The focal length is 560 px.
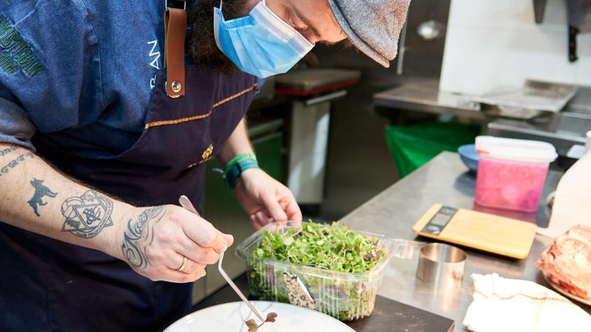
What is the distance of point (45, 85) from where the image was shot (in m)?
0.88

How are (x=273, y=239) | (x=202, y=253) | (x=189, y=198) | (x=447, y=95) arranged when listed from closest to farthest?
(x=202, y=253)
(x=273, y=239)
(x=189, y=198)
(x=447, y=95)

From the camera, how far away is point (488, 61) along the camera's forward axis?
3.45 m

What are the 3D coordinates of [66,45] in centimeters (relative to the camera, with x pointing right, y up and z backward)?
(-37, 19, -89)

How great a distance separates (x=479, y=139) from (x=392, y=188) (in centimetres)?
33

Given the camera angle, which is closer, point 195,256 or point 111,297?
point 195,256

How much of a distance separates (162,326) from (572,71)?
9.50 ft

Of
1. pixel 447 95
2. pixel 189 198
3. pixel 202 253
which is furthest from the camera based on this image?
pixel 447 95

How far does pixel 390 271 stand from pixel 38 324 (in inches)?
30.9

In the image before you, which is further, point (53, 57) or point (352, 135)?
point (352, 135)

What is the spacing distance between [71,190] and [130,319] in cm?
43

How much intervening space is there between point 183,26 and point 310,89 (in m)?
2.39

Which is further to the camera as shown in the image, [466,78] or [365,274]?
[466,78]

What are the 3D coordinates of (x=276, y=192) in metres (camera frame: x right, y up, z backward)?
(-0.05, -0.06, -1.37)

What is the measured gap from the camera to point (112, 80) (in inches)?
37.9

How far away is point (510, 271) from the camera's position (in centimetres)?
135

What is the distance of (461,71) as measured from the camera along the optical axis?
3551 mm

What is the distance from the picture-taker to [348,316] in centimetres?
106

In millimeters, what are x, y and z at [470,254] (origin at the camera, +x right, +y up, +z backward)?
(440, -224, -1434)

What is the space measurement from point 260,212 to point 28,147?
616 mm

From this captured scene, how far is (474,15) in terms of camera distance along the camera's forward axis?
11.3 feet

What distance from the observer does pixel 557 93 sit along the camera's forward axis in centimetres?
316

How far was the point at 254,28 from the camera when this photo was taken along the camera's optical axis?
978mm
